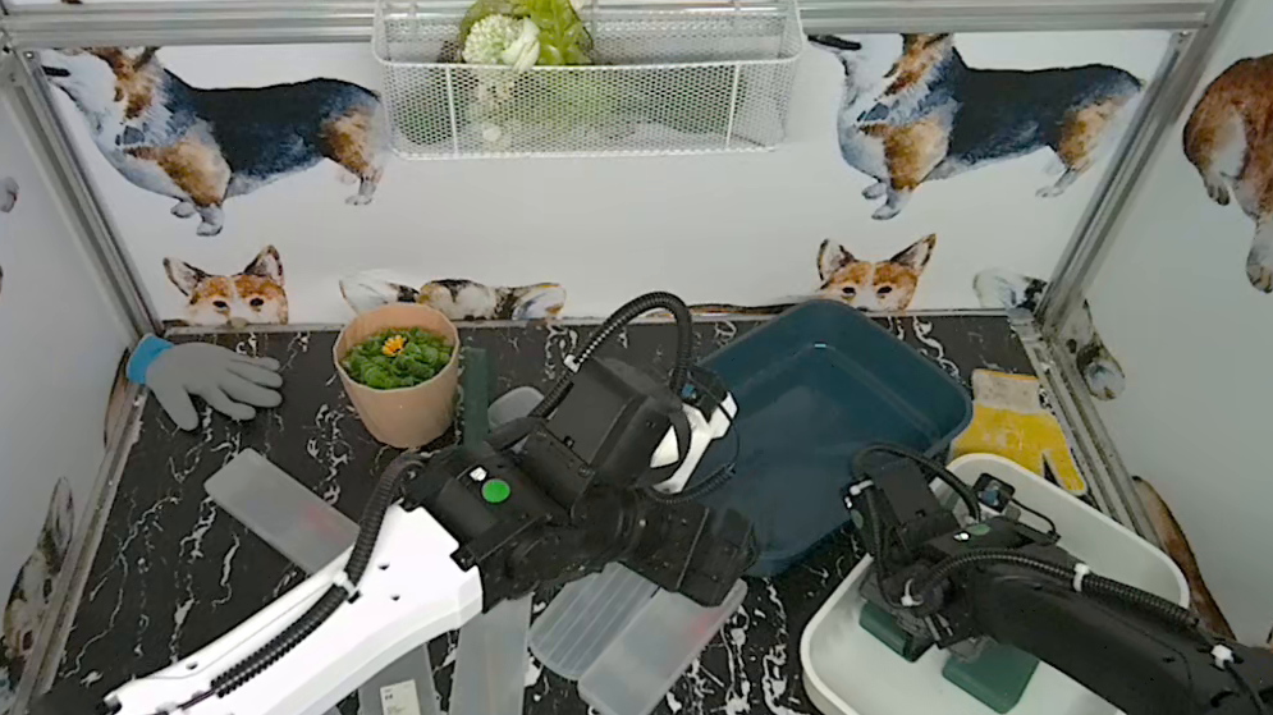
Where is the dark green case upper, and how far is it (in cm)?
(480, 343), 122.8 cm
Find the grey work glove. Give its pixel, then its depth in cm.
(187, 375), 118.6 cm
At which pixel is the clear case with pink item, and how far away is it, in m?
(307, 530), 1.025 m
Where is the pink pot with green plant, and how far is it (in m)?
(399, 363), 1.033 m
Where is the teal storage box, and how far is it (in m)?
(862, 415), 1.077 m
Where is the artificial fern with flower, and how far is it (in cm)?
(522, 44), 83.1 cm
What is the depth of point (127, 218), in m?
1.134
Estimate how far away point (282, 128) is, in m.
1.070
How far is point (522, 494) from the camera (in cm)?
52.1
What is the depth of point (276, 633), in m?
0.460
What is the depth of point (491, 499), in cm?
51.6
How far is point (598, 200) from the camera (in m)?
1.153
